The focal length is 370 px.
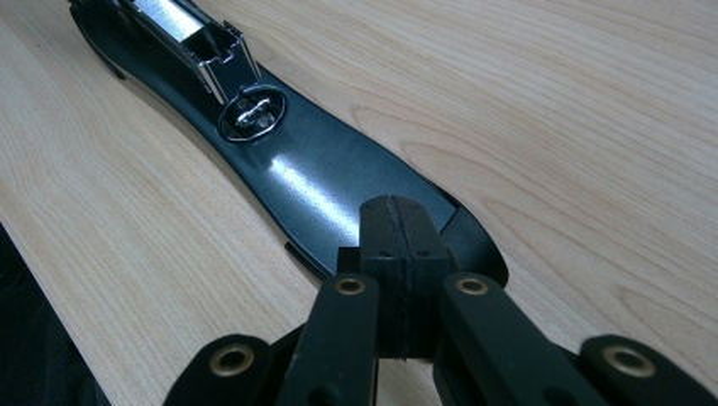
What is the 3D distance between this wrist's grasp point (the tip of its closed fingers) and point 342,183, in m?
0.024

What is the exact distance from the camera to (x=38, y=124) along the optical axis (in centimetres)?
17.4

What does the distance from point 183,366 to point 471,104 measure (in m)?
0.145

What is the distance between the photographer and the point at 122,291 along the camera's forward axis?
0.131 meters

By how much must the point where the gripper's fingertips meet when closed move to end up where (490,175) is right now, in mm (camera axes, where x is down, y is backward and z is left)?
(-17, -27, -41)

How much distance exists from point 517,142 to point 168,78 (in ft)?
0.475

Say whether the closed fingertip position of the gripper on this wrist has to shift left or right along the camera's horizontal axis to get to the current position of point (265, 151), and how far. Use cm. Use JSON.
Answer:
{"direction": "left", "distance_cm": 4.3}

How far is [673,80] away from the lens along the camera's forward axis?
0.496ft

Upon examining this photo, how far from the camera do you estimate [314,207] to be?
124mm

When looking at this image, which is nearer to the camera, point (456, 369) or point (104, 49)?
point (456, 369)

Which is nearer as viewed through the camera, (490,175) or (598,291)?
(598,291)

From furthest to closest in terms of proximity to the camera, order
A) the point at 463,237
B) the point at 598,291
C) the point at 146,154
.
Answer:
the point at 146,154 → the point at 598,291 → the point at 463,237

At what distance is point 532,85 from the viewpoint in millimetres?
157

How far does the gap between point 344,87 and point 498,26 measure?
8.1 centimetres

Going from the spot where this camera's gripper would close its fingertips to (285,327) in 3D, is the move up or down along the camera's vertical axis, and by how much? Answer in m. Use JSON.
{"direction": "down", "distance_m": 0.034}

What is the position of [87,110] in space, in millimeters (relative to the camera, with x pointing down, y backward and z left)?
(-44, -175, 130)

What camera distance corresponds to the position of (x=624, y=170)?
13.5cm

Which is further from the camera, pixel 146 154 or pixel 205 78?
pixel 146 154

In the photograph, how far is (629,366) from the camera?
5.3 centimetres

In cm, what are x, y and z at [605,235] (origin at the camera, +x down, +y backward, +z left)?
(1.1, -12.4, -8.4)

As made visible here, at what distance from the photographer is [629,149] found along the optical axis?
138mm

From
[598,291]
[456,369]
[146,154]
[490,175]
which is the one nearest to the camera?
[456,369]

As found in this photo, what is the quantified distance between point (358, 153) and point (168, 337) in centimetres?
9.0

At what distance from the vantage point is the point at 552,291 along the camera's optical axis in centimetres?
11.8

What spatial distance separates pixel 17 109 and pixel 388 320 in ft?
0.704

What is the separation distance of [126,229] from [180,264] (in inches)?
1.18

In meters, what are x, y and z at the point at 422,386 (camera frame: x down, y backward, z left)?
(0.055, -0.109, -0.019)
